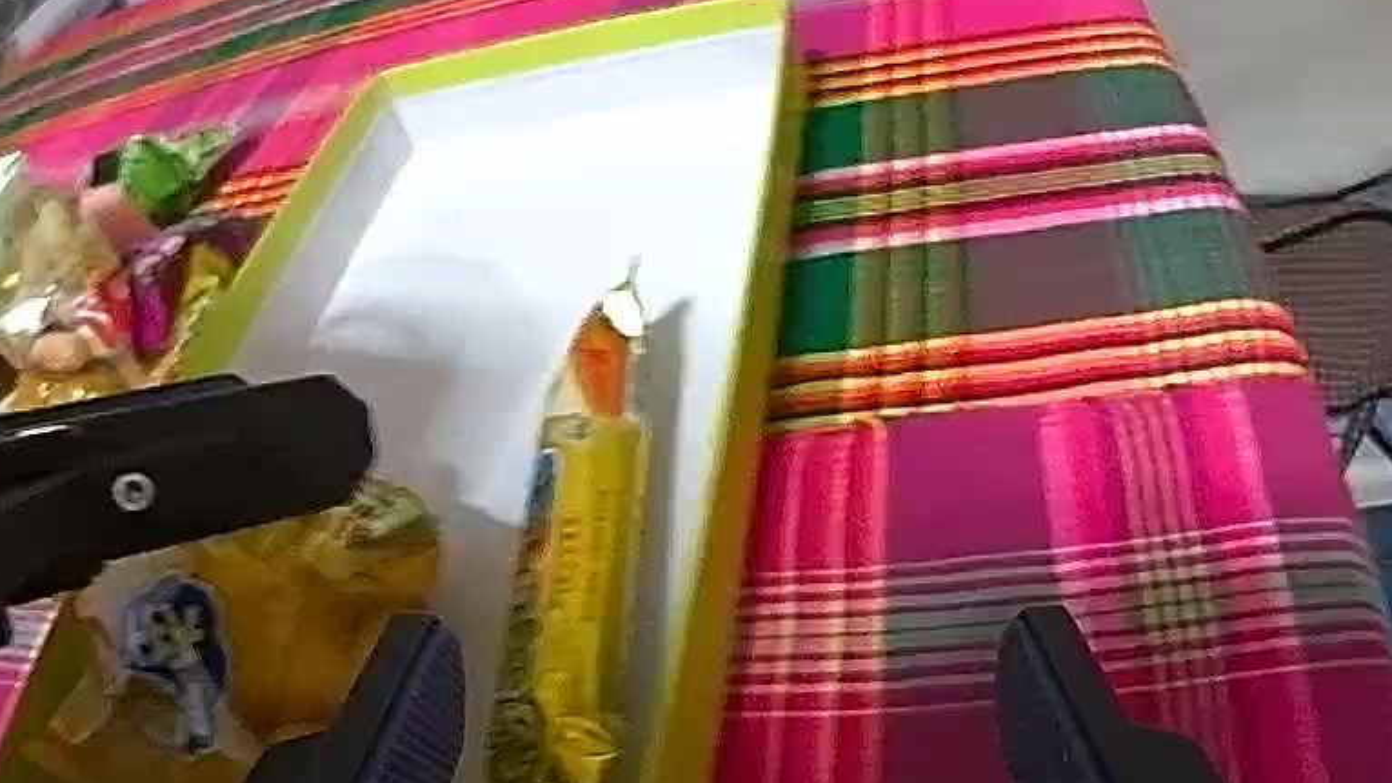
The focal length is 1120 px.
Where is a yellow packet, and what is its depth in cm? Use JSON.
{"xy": [549, 740], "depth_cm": 17.5}
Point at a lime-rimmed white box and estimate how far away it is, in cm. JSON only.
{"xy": [429, 264], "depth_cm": 33.3}
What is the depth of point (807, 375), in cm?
25.9
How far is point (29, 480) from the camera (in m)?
0.091
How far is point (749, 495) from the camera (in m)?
0.221
